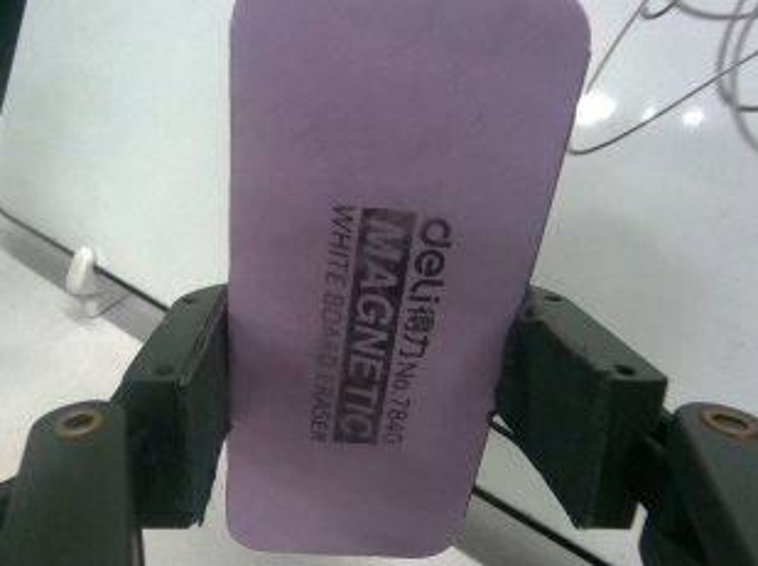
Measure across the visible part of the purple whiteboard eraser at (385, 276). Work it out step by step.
Physical span ≈ 4.8 cm
Endpoints: (231, 275), (528, 278)
Apparent span = sqrt((528 - 231)^2 + (278 - 275)^2) = 297 px
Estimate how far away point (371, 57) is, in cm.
7.2
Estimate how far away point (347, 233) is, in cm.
8.2
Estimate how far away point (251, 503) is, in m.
0.101
